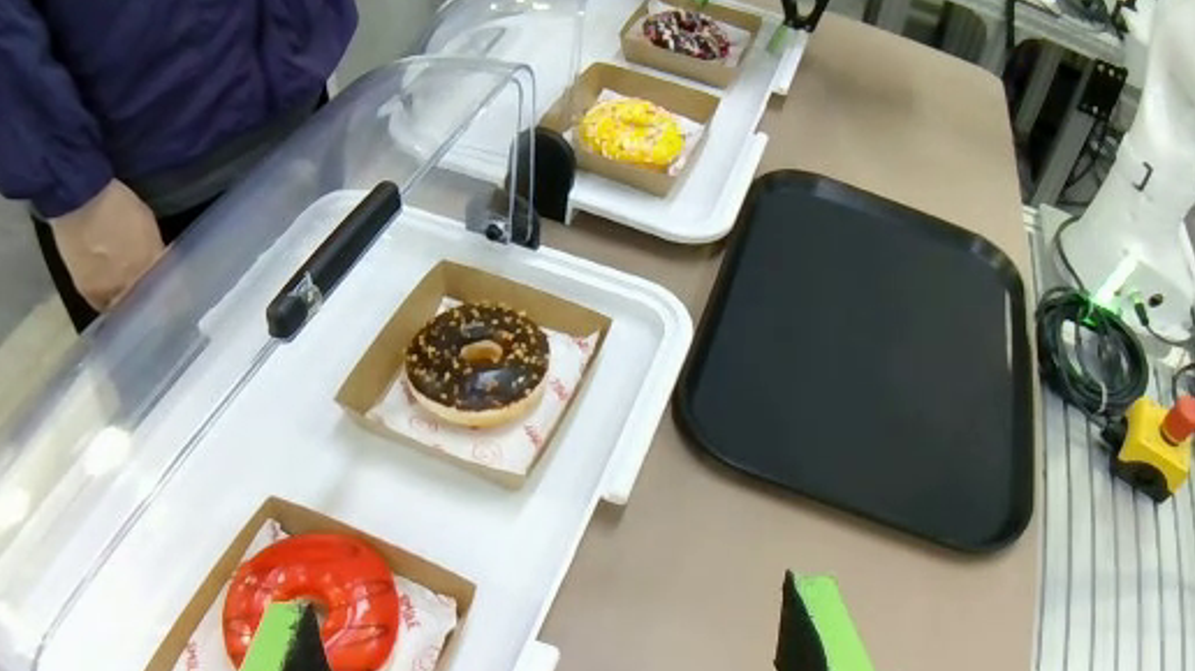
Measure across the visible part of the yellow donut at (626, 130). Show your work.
Real size ≈ 8.8 cm
Edges: (583, 121), (683, 141)
Apparent size = √((683 - 583)² + (141 - 121)²) = 102 px
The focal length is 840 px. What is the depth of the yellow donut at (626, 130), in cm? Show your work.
Distance = focal length · real size / apparent size = 840 · 8.8 / 102 = 72.5 cm
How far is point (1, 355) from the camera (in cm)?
161.7
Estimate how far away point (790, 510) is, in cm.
49.6
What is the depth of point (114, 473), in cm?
29.5
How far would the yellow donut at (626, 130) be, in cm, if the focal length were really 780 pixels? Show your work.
Distance = focal length · real size / apparent size = 780 · 8.8 / 102 = 67.3 cm
